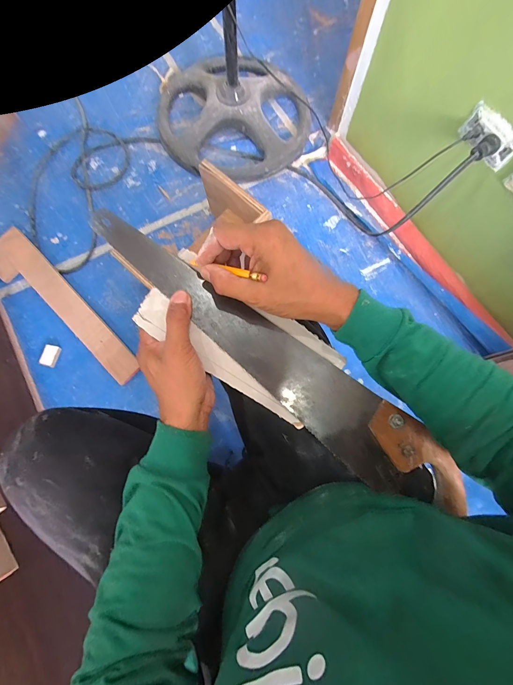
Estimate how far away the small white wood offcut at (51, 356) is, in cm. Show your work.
Endpoints: (54, 345), (45, 366)
Actual span ≈ 6.1 cm
Span in pixels = sqrt((54 - 45)^2 + (366 - 345)^2) = 23 px
Focal length ≈ 300 px
Depth = focal length * actual span / span in pixels = 300 * 6.1 / 23 = 79.6 cm
